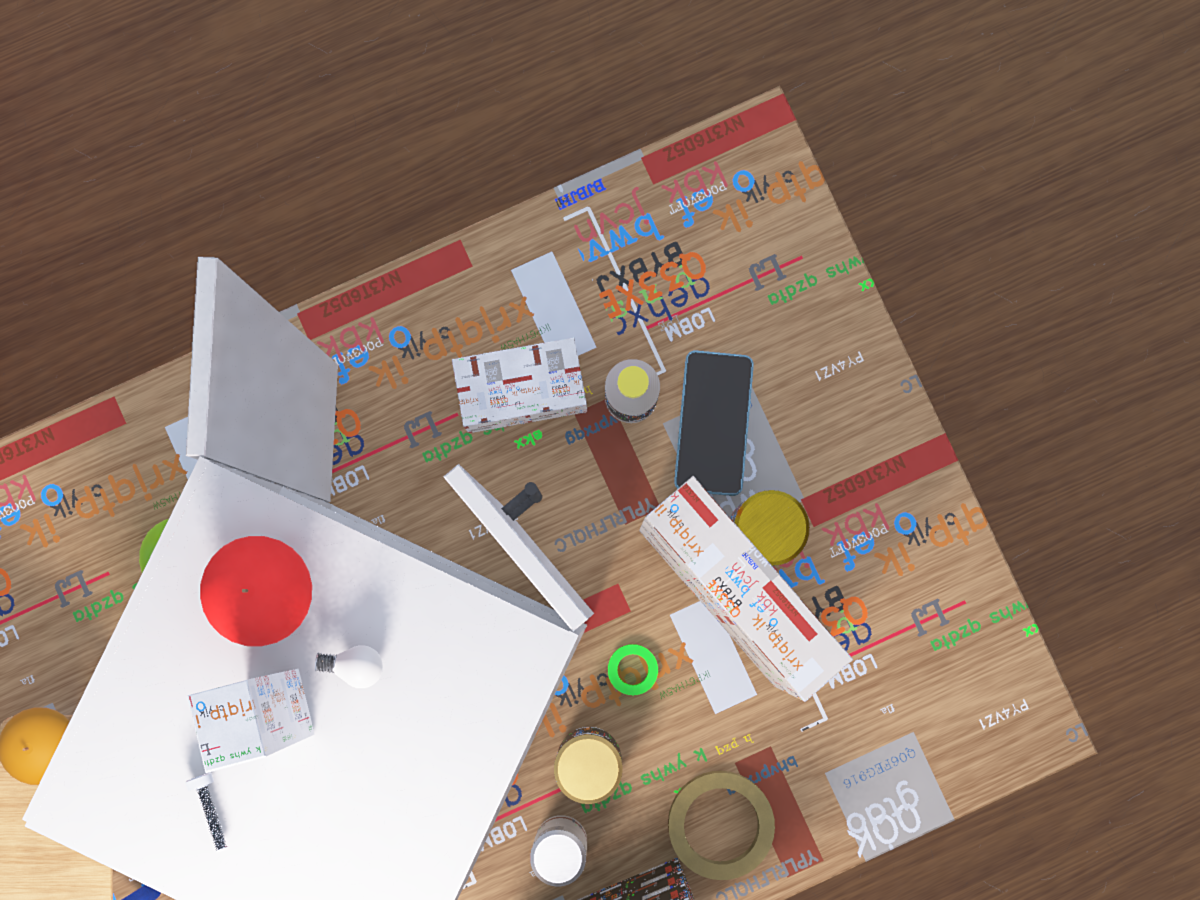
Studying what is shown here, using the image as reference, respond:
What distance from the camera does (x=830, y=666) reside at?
1.63 meters

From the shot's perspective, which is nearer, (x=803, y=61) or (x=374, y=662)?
(x=374, y=662)

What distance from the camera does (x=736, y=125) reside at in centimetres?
198.5

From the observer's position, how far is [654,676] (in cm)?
192.0

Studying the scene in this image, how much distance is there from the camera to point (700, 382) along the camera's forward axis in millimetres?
1955

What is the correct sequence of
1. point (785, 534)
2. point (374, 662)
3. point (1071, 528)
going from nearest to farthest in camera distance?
point (374, 662) < point (785, 534) < point (1071, 528)

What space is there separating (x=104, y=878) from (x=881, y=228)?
4.985ft

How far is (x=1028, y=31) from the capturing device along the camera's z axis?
9.105 ft

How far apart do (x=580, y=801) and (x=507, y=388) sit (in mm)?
412

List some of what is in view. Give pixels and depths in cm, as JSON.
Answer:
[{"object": "can", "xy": [588, 765], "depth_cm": 181.1}, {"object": "box", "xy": [250, 719], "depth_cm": 113.7}]

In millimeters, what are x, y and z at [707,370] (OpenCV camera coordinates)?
(111, -82, 1956)

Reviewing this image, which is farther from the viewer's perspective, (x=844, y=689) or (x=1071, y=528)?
(x=1071, y=528)

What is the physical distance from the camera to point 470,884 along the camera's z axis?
1923 millimetres

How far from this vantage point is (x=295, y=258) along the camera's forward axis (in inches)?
108.34

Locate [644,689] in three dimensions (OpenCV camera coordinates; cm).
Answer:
(4.5, 24.3, 191.9)

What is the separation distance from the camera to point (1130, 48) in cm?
277.3

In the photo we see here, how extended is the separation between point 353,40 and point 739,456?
45.12 inches

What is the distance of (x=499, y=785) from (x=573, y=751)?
495 millimetres
